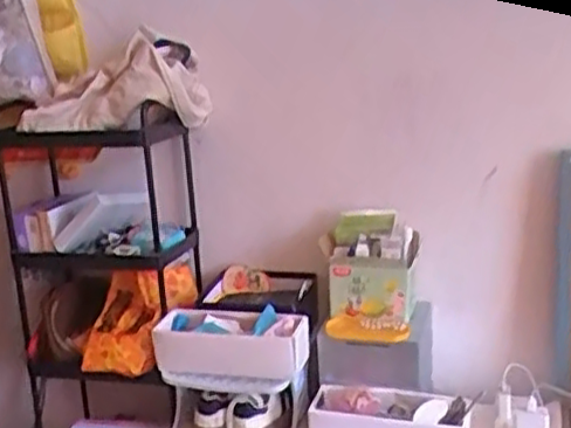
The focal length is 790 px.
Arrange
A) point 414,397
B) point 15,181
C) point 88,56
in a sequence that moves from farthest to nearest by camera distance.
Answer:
1. point 15,181
2. point 88,56
3. point 414,397

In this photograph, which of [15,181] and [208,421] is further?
[15,181]

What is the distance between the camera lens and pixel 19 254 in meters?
1.531

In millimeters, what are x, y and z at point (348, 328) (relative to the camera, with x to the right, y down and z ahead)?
(114, 208, 1444)

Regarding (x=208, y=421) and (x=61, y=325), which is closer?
(x=208, y=421)

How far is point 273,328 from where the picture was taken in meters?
1.403

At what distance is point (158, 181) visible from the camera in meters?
1.512

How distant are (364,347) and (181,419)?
0.365 meters

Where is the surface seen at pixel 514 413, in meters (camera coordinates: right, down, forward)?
(0.399, 0.348, 1.380)

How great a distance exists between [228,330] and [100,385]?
0.437 metres

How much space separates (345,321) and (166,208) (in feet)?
1.332

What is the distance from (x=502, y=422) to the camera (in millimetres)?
1432

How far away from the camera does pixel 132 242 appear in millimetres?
1502

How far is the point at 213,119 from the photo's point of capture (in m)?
1.536

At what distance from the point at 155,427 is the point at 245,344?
1.193 feet

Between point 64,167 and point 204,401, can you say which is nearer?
point 204,401

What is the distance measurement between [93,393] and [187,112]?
678 mm

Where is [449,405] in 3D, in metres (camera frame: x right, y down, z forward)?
(0.277, 0.323, 1.335)

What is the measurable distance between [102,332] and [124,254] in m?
0.154

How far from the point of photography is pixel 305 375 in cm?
140.2

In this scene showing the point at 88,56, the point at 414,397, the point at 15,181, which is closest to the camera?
the point at 414,397

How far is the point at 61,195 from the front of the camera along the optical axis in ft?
5.543

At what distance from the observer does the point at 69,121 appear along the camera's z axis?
4.744 ft
